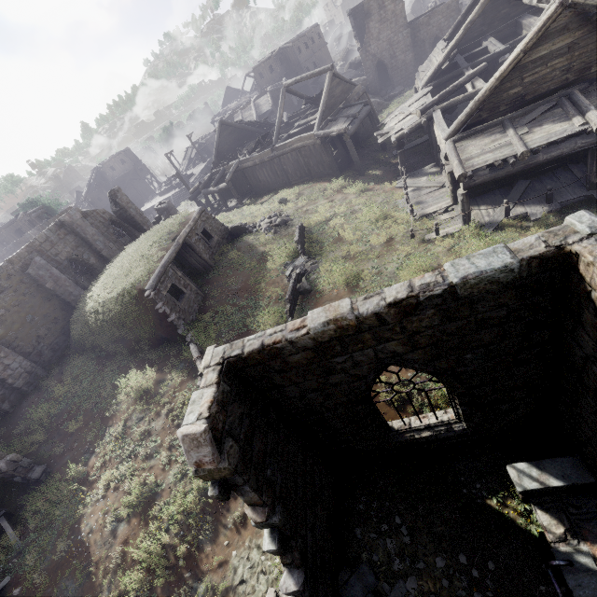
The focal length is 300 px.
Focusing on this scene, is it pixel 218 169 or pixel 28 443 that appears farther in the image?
pixel 218 169

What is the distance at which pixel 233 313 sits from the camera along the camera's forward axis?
14852 millimetres

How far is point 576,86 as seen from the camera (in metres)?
11.8

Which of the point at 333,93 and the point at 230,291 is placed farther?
the point at 333,93

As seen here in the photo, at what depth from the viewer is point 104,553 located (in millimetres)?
8469

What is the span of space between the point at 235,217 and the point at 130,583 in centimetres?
2267

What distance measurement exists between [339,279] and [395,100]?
32.9 metres

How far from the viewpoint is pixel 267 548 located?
204 inches

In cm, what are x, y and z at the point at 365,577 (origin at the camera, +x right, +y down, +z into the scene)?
(140, 586, 626)

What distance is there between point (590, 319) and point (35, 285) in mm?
22752

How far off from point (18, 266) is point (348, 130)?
72.2ft

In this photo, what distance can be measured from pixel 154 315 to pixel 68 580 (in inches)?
352

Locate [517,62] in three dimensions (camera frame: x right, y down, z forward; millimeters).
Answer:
(8485, -9172, 11578)

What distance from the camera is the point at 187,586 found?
7504 millimetres

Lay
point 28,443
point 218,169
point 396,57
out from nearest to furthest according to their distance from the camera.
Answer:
point 28,443, point 218,169, point 396,57

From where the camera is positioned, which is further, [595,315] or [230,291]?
[230,291]

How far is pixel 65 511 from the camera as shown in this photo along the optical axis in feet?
32.3

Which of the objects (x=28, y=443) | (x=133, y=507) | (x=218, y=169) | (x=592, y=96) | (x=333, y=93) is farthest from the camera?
(x=218, y=169)

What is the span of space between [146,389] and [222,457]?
10.2m

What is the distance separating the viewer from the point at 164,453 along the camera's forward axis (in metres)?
10.3

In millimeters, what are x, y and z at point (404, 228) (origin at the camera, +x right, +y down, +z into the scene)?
(5653, -3760, 15938)

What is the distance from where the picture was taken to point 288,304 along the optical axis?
13664 mm

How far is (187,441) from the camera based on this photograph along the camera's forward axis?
168 inches
